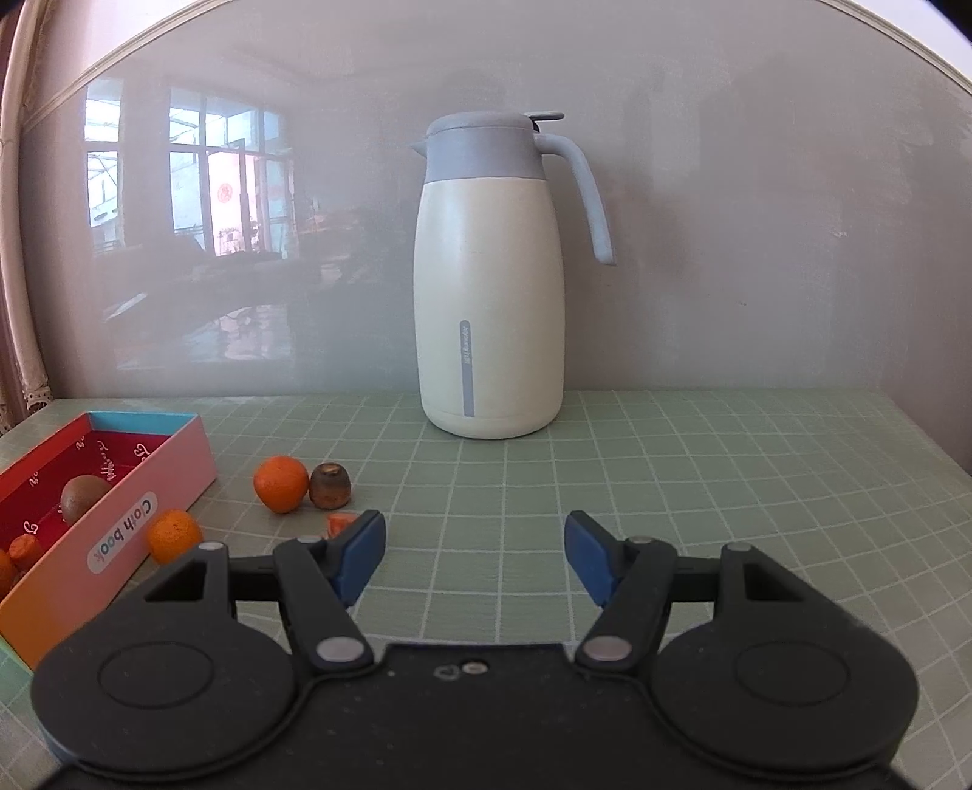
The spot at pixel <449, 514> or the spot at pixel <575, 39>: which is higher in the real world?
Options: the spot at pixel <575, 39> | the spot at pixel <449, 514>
the spot at pixel <575, 39>
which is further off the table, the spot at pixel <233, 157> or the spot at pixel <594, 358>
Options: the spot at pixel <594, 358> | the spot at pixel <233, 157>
the spot at pixel <233, 157>
